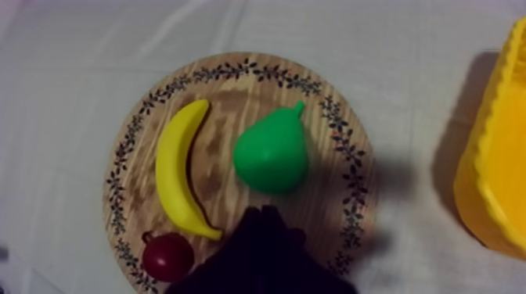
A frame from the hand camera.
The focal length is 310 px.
Prompt: If this image had been mistakenly mirrored left-to-right, on which side of the pear at (272,154) would the banana at (178,180) appear, left or right?
Response: right

Prompt: Packing a shelf left to right in the order shown in the photo, does the banana at (178,180) go in after or before the pear at (272,154)?
Response: before

